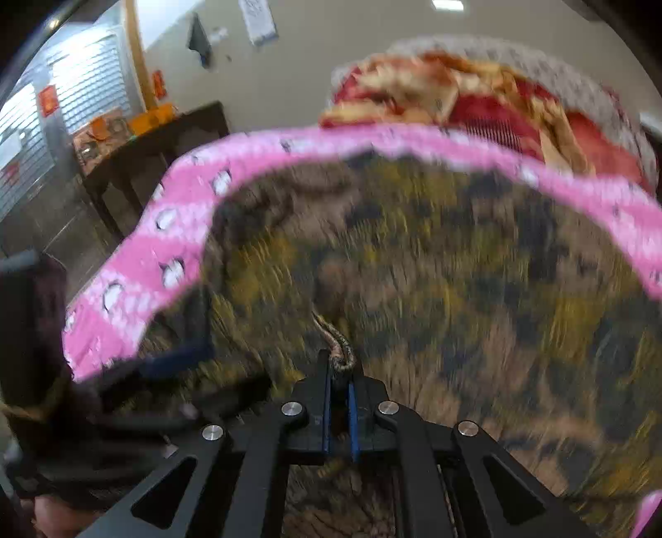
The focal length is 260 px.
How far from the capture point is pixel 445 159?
0.230 m

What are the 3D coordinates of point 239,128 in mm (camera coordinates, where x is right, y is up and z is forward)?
(-615, 1085, 1357)

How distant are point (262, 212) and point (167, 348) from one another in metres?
0.152

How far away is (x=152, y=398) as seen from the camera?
142mm

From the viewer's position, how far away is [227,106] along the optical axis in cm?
124.3

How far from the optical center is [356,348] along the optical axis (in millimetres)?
147

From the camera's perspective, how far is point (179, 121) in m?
1.058

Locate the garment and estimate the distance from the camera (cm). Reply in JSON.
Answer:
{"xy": [435, 289], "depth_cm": 15.5}

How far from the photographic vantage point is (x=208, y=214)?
0.900ft

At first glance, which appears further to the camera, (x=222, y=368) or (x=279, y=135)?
(x=279, y=135)

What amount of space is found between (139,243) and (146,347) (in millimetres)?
214

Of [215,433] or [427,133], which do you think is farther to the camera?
[427,133]

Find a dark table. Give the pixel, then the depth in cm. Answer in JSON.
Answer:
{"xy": [153, 142], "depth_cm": 99.2}

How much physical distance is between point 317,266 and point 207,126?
66.52 inches

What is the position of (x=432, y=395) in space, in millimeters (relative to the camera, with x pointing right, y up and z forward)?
(52, -53, 119)

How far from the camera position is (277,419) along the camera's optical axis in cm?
7.1

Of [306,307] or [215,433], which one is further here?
[306,307]

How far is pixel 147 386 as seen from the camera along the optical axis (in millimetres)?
134

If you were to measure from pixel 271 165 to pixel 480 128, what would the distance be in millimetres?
534
